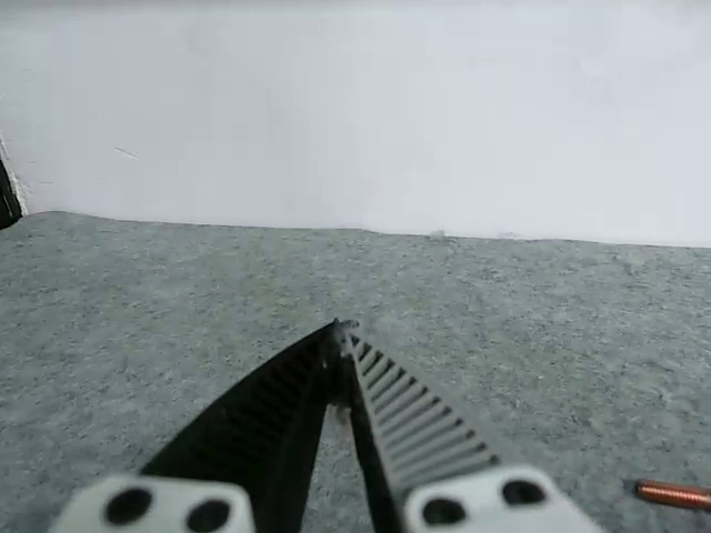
Which is further into the scene, the lone bolt @ <672, 493> or the point at <704, 381>? Use a full sentence. Looking at the lone bolt @ <672, 493> and the point at <704, 381>, the one further back is the point at <704, 381>.
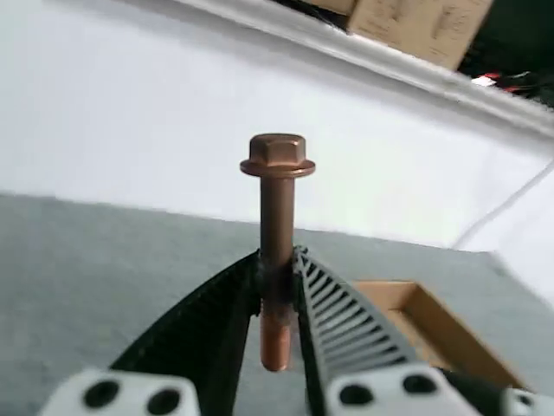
Which is further into the scene, the point at <113, 384> or the copper bolt @ <277, 199>? Use a full sentence. Looking at the point at <113, 384> and the copper bolt @ <277, 199>, the one further back is the copper bolt @ <277, 199>.
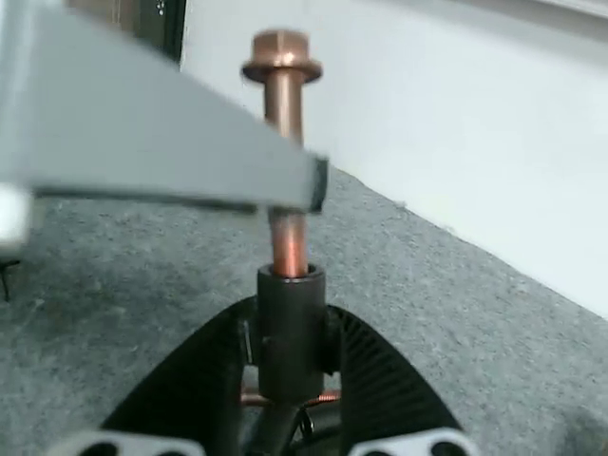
Which is further into the scene, the point at <388, 48> or the black sleeve @ <290, 329>? Use a full sentence. Looking at the point at <388, 48> and the black sleeve @ <290, 329>, the one further back is the point at <388, 48>.
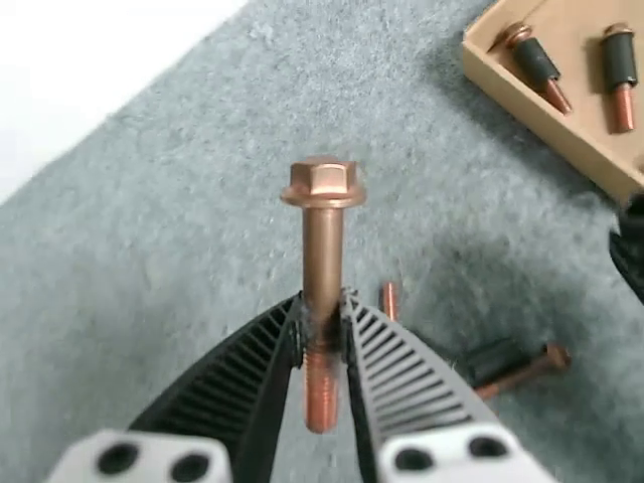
Which is further into the scene, the point at <256, 288> or the copper bolt @ <324, 231>? Use a full sentence. Looking at the point at <256, 288> and the copper bolt @ <324, 231>, the one further back is the point at <256, 288>.
